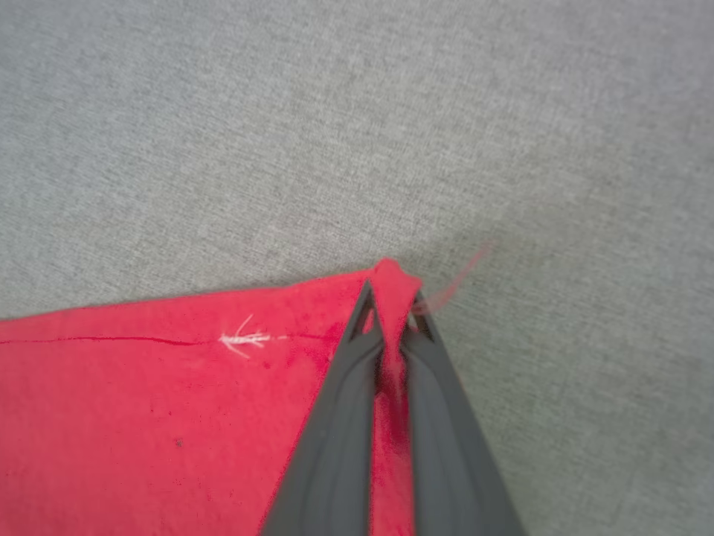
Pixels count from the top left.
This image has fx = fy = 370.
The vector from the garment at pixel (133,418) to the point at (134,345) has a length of 28 millimeters.
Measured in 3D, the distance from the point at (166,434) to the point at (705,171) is 234 millimeters.
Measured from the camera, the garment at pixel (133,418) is 148 millimeters away.
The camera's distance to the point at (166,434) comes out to 146 millimeters.
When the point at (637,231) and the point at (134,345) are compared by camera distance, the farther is the point at (134,345).
